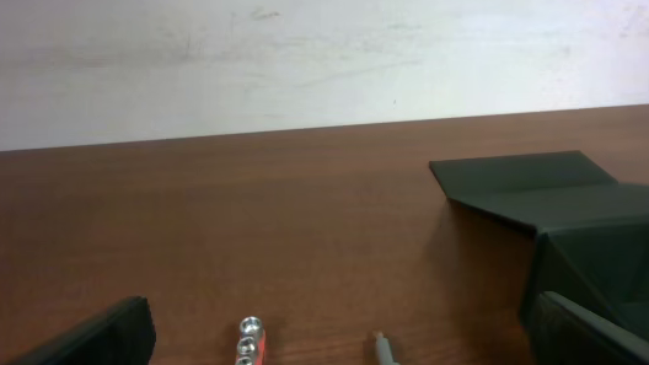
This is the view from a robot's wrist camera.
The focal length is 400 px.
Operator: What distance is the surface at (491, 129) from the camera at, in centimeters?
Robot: I'd estimate 59.7 centimetres.
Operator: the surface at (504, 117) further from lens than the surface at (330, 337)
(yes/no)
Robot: yes
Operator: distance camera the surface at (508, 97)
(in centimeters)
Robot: That's 63.5 centimetres.
